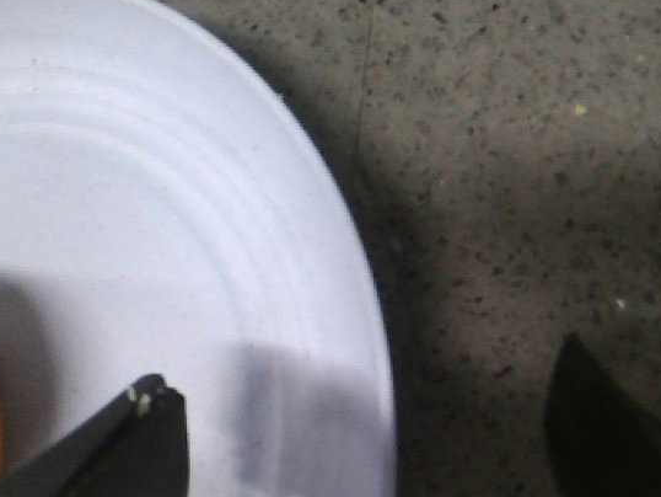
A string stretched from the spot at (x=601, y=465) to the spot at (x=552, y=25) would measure 11 cm.
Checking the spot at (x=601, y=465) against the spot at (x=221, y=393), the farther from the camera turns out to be the spot at (x=221, y=393).
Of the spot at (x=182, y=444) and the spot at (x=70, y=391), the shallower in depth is the spot at (x=182, y=444).
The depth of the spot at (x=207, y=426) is 15 cm.
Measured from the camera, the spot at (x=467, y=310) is 15 cm away.
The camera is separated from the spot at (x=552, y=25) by 16 cm.
